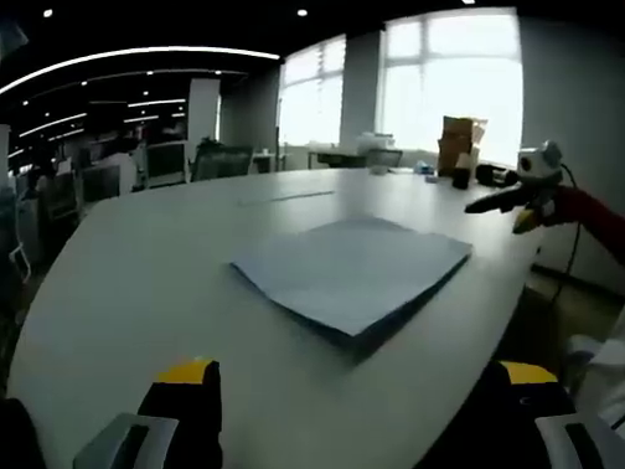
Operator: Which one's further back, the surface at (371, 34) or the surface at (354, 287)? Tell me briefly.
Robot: The surface at (371, 34) sits farther back.
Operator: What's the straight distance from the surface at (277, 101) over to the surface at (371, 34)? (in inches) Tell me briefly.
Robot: Somewhere around 96.0 inches.
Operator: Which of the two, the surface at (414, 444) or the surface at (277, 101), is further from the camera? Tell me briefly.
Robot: That would be the surface at (277, 101).
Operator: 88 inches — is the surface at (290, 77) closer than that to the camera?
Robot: No
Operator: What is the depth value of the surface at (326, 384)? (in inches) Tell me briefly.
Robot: 5.7 inches from the camera.
